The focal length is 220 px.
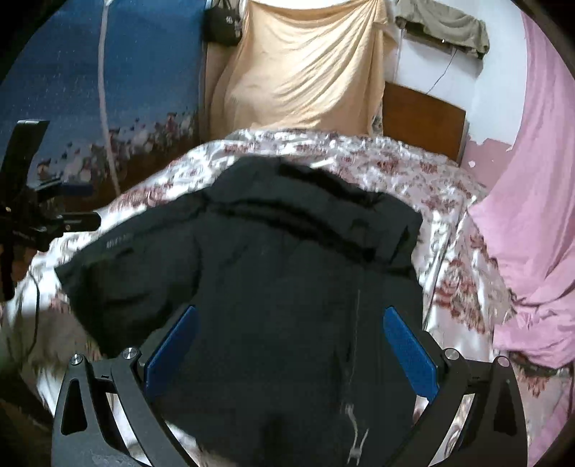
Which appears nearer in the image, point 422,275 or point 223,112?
point 422,275

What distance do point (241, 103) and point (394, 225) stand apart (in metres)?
1.28

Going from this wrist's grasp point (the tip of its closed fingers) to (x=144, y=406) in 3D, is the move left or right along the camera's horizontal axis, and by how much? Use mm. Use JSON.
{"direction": "left", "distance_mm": 42}

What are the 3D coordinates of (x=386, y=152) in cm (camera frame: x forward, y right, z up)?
(120.4, 61.2, 57.0)

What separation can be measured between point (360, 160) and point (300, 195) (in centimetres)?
57.7

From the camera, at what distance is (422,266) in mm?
407

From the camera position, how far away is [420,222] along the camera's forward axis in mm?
483

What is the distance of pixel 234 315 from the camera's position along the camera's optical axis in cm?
24.1

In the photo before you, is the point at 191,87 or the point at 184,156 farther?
the point at 191,87

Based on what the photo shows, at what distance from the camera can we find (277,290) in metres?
0.28

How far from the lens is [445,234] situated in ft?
1.51

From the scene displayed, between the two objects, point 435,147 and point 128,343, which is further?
point 435,147

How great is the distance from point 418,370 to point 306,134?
1.17 m

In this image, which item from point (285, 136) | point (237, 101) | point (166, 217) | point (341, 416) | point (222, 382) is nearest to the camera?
point (341, 416)

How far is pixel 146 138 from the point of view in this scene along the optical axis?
875 millimetres

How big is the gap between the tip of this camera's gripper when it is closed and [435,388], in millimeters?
93

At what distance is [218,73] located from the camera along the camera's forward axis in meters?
1.20

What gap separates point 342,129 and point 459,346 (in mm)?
1486

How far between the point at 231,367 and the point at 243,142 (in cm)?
81.5

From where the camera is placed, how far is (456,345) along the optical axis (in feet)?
0.77

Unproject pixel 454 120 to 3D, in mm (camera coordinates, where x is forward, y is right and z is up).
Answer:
(1172, 1308, 969)

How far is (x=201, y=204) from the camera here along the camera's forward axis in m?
0.45

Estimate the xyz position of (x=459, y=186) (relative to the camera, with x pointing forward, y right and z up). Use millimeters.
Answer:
(783, 800, 269)

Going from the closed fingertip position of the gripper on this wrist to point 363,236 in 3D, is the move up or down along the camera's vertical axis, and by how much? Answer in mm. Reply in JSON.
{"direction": "up", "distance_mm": 50}

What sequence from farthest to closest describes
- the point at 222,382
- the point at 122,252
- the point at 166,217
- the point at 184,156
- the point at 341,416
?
the point at 184,156 → the point at 166,217 → the point at 122,252 → the point at 222,382 → the point at 341,416

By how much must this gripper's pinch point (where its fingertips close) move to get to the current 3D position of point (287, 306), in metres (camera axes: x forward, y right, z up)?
(0.128, -0.002, -0.039)
